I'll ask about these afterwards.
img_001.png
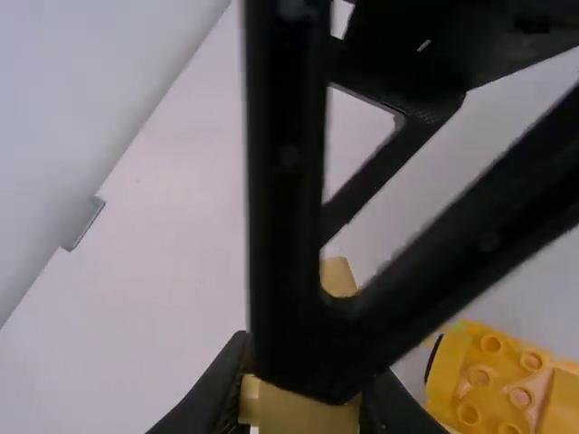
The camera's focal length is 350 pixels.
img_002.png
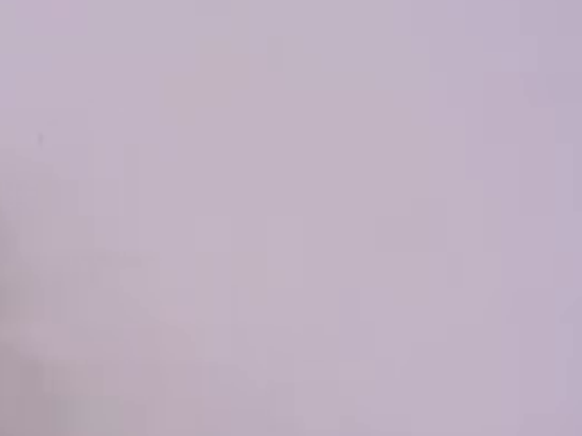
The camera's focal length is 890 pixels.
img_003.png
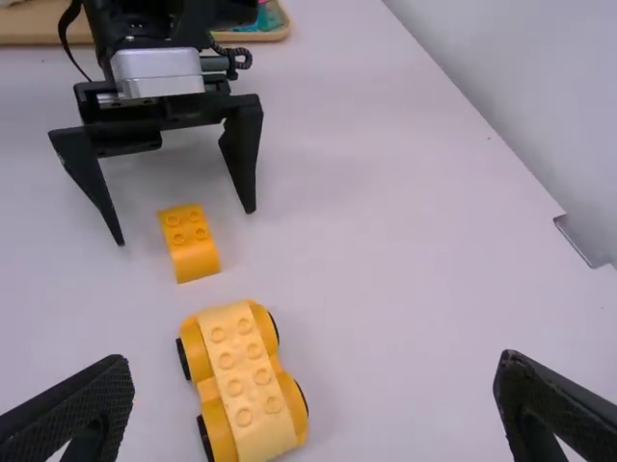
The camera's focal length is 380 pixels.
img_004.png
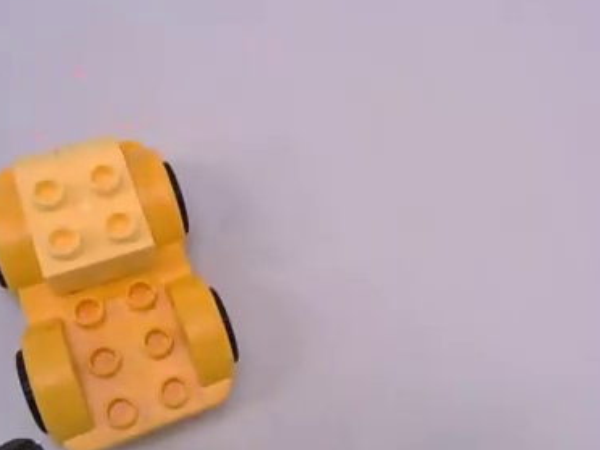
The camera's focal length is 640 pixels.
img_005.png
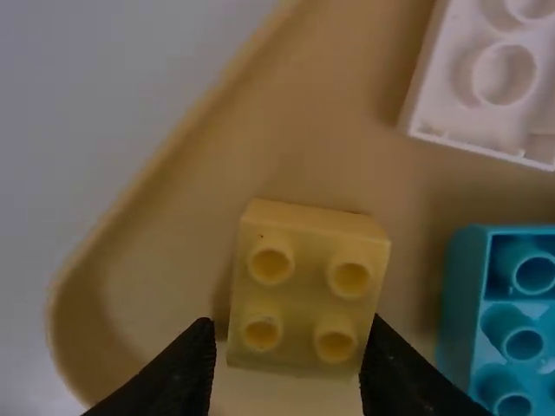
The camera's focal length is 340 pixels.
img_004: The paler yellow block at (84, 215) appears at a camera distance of 18.8 centimeters.
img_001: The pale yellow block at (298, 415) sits 6.2 centimeters from the camera.
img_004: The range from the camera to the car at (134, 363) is 19.3 centimeters.
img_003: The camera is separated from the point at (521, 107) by 46.7 centimeters.
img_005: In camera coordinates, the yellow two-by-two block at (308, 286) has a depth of 7.2 centimeters.
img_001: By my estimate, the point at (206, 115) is 38.8 centimeters from the camera.
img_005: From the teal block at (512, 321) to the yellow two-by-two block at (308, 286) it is 4.4 centimeters.
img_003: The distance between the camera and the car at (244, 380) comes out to 20.9 centimeters.
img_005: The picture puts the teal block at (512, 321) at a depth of 7.1 centimeters.
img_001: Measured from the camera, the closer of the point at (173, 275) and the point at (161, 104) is the point at (173, 275).
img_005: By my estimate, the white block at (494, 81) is 6.8 centimeters from the camera.
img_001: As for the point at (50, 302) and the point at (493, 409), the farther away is the point at (50, 302).
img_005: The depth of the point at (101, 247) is 9.3 centimeters.
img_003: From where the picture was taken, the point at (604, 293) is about 36.6 centimeters away.
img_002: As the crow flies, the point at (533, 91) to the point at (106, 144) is 16.3 centimeters.
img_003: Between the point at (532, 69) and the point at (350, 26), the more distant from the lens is the point at (350, 26).
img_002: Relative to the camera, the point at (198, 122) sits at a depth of 27.3 centimeters.
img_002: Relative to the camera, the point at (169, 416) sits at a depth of 23.0 centimeters.
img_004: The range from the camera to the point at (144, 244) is 18.9 centimeters.
